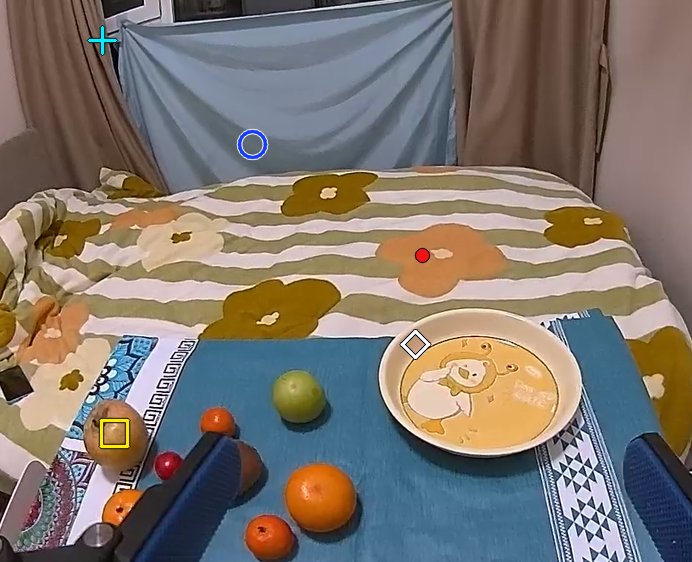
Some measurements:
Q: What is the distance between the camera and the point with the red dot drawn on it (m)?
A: The picture puts the point with the red dot drawn on it at a depth of 1.01 metres.
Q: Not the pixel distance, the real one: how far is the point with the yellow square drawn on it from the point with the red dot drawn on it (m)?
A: A string stretched from the point with the yellow square drawn on it to the point with the red dot drawn on it would measure 0.78 metres.
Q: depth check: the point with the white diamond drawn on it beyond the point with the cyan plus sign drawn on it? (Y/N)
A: N
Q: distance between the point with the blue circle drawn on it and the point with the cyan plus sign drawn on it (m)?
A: A string stretched from the point with the blue circle drawn on it to the point with the cyan plus sign drawn on it would measure 0.78 metres.
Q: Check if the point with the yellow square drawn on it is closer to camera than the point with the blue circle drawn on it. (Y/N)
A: Y
